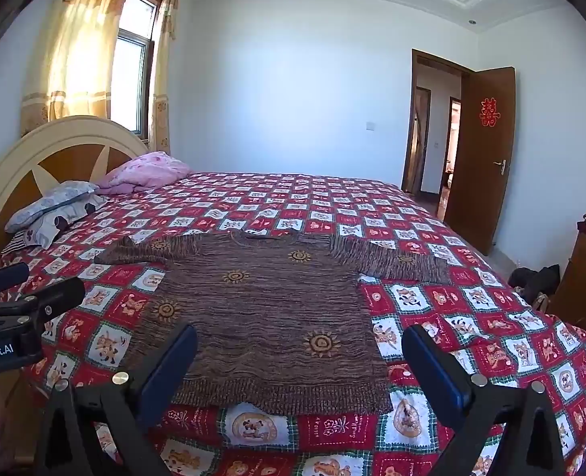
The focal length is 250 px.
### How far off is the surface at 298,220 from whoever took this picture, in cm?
78.9

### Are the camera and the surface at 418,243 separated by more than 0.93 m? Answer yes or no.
no

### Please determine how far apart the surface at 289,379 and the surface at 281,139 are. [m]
2.381

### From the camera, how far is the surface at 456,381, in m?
0.059

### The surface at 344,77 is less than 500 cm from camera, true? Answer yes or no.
yes

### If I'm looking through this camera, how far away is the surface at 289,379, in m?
0.271

